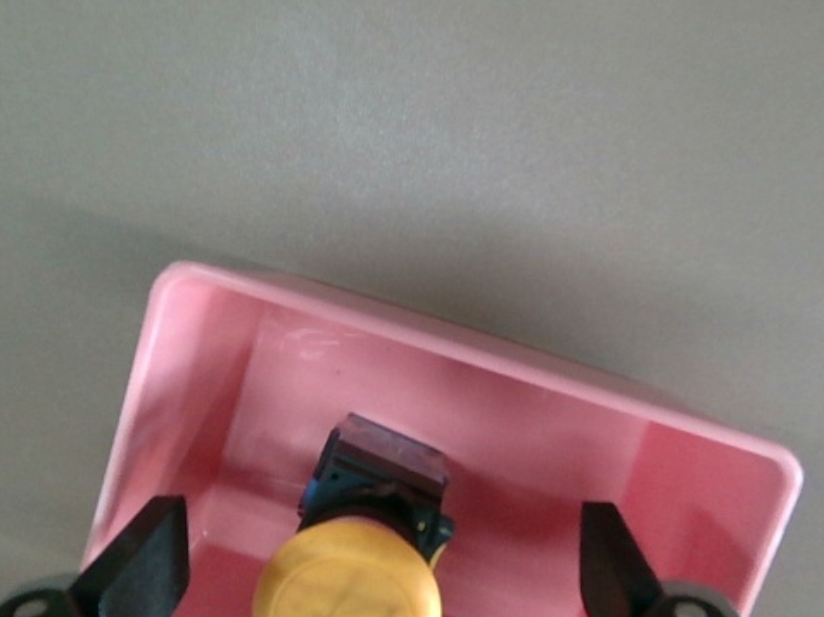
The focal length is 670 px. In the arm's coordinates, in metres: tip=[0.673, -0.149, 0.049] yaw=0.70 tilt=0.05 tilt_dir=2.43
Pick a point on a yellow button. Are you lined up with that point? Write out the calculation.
Yellow button: at (348, 604)
Going straight down, the gripper lands at: (390, 517)
Error right in the picture ≈ -0.007 m
Error up in the picture ≈ -0.005 m
Picture right, in the arm's axes = (cos(yaw), sin(yaw)) = (cos(0.70), sin(0.70)) = (0.765, 0.644)
Picture up, in the arm's axes = (-sin(yaw), cos(yaw)) = (-0.644, 0.765)
Move = error right × picture right + error up × picture up = -0.007 × (0.765, 0.644) + (-0.005) × (-0.644, 0.765) = (-0.002, -0.008) m
New position = tip + move = (0.673, -0.149) + (-0.002, -0.008) = (0.671, -0.157) m
Distance to move = √((-0.002)² + (-0.008)²) = 0.008 m
Lined up (within 0.02 m)? 0.008 < 0.02, so yes
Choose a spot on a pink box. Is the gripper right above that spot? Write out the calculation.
Pink box: at (482, 349)
Going straight down, the gripper lands at: (390, 517)
Error right in the picture ≈ 0.023 m
Error up in the picture ≈ 0.042 m
Picture right, in the arm's axes = (cos(yaw), sin(yaw)) = (cos(0.70), sin(0.70)) = (0.765, 0.644)
Picture up, in the arm's axes = (-sin(yaw), cos(yaw)) = (-0.644, 0.765)
Move = error right × picture right + error up × picture up = 0.023 × (0.765, 0.644) + 0.042 × (-0.644, 0.765) = (-0.009, 0.047) m
New position = tip + move = (0.673, -0.149) + (-0.009, 0.047) = (0.664, -0.102) m
Distance to move = √((-0.009)² + 0.047²) = 0.048 m
Lined up (within 0.02 m)? 0.048 ≥ 0.02, so no
